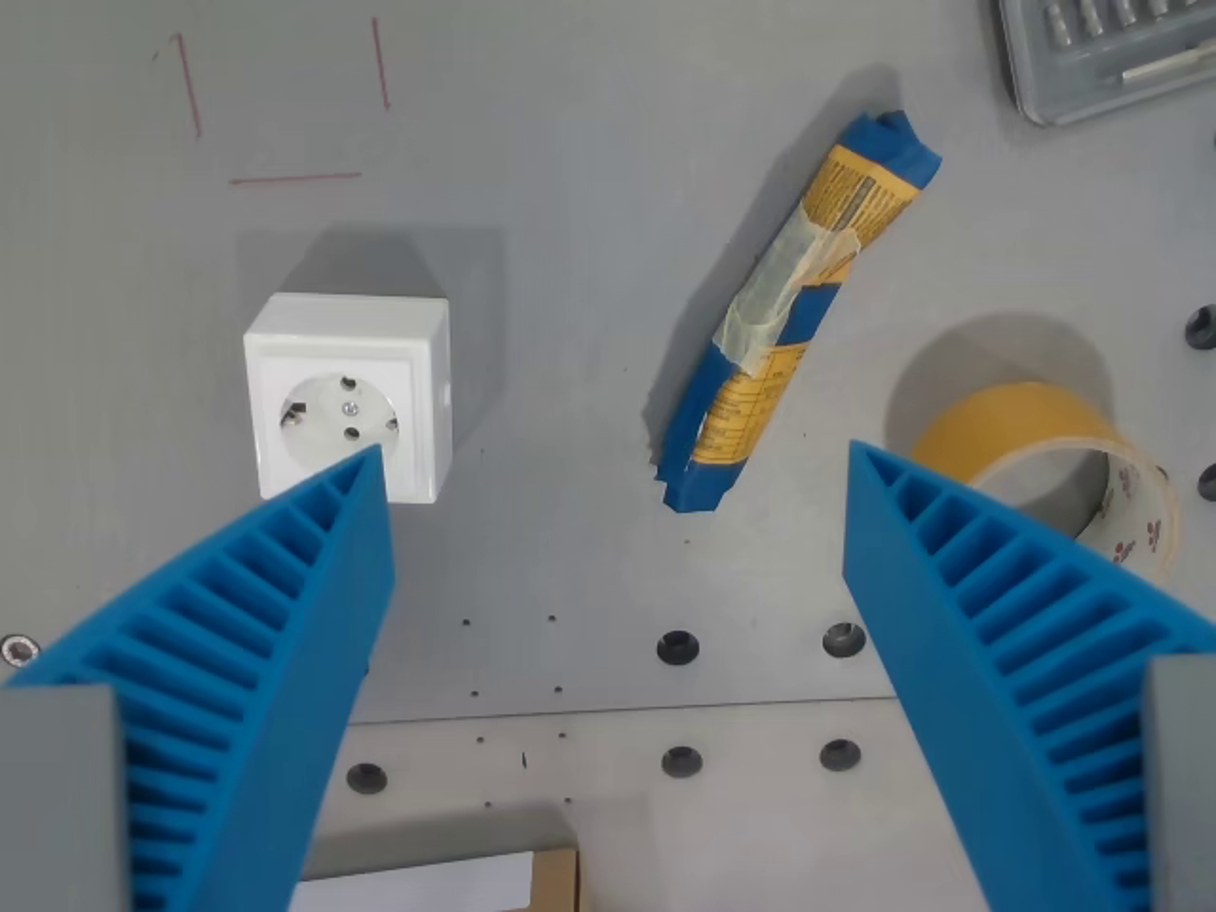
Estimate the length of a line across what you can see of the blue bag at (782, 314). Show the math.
True span: about 15.7 cm
Edges: (663, 499), (908, 121)
Span in the image = sqrt((908 - 663)^2 + (499 - 121)^2) = 450 px
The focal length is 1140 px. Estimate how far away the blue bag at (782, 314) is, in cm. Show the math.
Depth = focal length * true span / span in the image = 1140 * 15.7 / 450 = 39.8 cm
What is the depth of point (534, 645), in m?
0.490
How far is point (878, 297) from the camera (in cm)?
42.5
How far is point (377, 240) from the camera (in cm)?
41.4
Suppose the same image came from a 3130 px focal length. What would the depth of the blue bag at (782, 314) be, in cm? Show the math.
Depth = focal length * true span / span in the image = 3130 * 15.7 / 450 = 109.2 cm
